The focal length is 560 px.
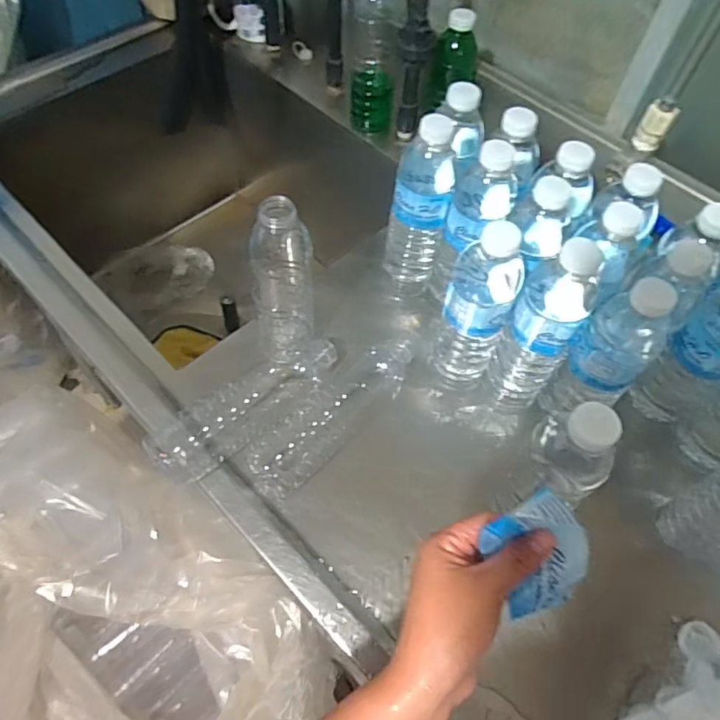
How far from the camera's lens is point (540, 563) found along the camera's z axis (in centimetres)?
33.4

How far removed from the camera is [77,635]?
2.857 ft

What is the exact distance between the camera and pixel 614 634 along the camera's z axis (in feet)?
1.954

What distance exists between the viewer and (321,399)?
0.562 metres

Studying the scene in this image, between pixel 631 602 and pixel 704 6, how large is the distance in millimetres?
650

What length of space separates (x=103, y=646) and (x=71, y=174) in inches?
31.73

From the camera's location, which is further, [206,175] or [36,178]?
[206,175]

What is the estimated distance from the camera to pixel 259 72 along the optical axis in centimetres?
92.0

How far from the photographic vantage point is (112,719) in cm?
78.9

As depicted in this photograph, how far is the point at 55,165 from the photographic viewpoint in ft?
3.243

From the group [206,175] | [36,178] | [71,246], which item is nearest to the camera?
[36,178]

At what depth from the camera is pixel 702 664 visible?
0.460 metres

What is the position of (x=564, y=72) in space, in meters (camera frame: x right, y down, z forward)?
(0.295, -0.415, 0.803)

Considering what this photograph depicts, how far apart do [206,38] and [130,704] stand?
1082mm

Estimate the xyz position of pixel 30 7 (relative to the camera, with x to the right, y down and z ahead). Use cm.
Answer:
(-55.3, -59.3, 93.4)

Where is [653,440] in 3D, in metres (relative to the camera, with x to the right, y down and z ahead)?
(0.310, 0.085, 0.587)

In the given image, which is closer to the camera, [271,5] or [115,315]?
[115,315]

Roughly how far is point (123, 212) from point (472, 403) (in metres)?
0.883

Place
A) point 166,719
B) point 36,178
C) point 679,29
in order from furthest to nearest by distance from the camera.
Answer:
1. point 36,178
2. point 166,719
3. point 679,29

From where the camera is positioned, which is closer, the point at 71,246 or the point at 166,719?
the point at 166,719

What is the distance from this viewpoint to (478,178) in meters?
0.535

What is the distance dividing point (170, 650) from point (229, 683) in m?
0.200

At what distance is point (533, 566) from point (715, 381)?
0.989ft
